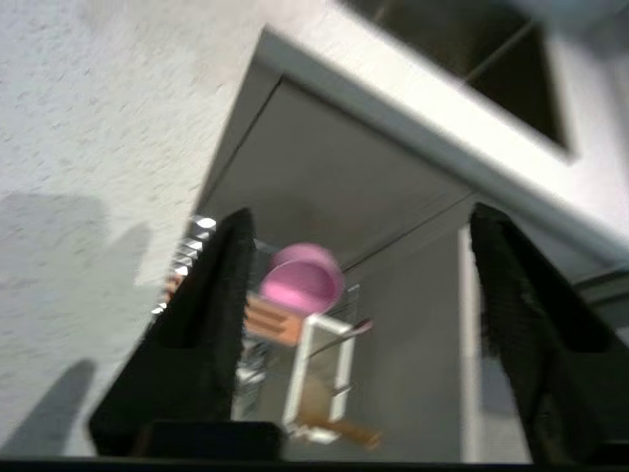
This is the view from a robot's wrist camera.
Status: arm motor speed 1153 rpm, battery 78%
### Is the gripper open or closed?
Open

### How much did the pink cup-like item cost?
Can't tell from the photo

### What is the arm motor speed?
The arm motor speed is 1153 rpm.

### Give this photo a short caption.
Gripper above an open kitchen drawer

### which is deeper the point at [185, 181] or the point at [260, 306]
the point at [260, 306]

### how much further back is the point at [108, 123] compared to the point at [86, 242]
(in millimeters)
40 millimeters

